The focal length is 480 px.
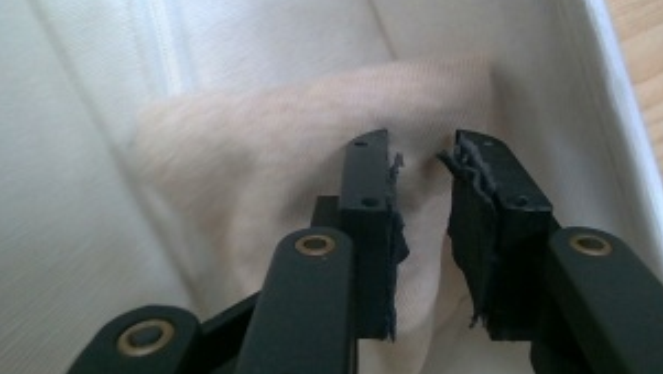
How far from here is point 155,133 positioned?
0.420 ft

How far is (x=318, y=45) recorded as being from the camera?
15.5 cm

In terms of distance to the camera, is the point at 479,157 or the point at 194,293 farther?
the point at 194,293

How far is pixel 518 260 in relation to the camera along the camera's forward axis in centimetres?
7.9

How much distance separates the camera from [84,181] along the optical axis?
0.127 metres

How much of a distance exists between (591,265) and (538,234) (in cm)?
1.2

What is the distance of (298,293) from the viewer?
0.065m

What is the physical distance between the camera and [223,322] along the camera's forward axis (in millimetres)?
72

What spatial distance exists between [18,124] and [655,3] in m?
0.226

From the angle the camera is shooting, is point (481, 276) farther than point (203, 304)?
No

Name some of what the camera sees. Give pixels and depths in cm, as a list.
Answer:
- pale cloth (238, 155): 12.3 cm

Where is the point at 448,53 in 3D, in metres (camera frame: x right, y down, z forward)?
(0.028, -0.032, 0.111)

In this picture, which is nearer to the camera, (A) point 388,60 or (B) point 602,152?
(B) point 602,152

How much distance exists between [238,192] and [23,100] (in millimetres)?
52

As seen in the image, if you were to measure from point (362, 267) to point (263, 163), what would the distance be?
47mm

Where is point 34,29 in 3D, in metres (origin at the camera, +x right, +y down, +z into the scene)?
(-0.079, -0.042, 0.133)

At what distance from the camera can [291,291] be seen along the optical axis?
66mm

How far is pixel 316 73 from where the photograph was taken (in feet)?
0.512
